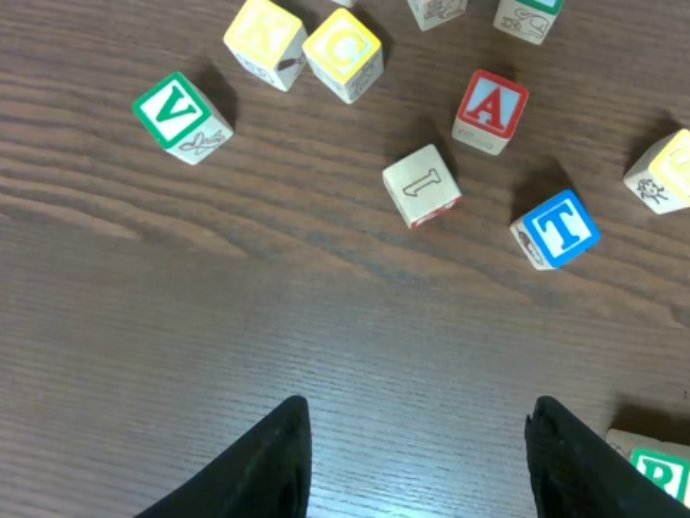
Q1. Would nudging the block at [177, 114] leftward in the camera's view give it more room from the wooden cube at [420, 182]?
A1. yes

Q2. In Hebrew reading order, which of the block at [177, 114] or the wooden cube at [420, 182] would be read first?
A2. the wooden cube

